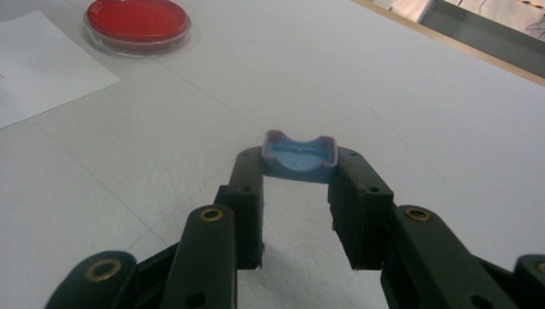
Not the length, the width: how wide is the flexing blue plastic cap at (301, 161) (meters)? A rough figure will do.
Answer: 0.01m.
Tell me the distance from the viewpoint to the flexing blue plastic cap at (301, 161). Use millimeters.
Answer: 83mm.
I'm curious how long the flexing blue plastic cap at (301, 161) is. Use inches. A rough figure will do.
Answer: 1in.
